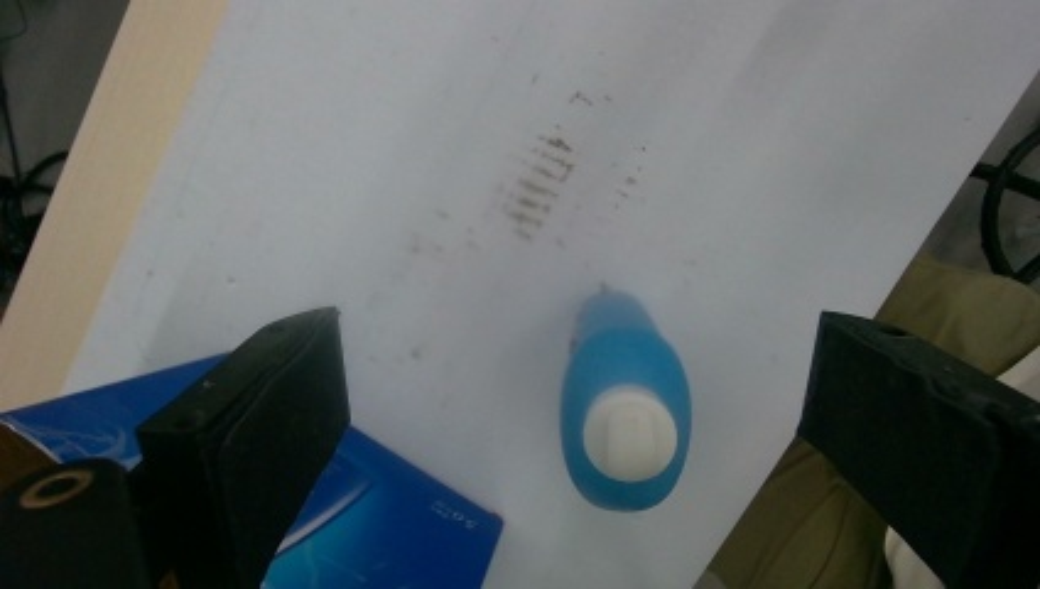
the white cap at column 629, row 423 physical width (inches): 1.2
